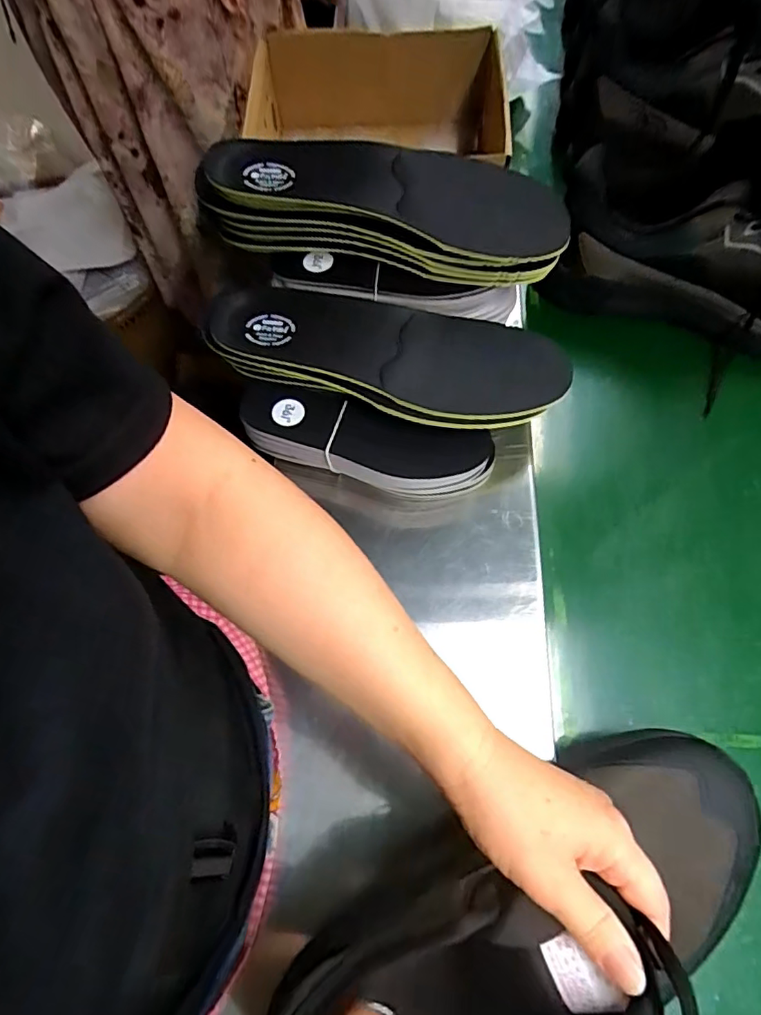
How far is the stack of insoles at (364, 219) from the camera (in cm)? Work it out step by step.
Edge pixels: (196, 179), (570, 238)
Physical size ~ 32.2 cm
Size in the image = sqrt((570 - 196)**2 + (238 - 179)**2) = 379 px
Focal length ~ 540 px
Depth = focal length * physical size / size in the image = 540 * 32.2 / 379 = 45.9 cm
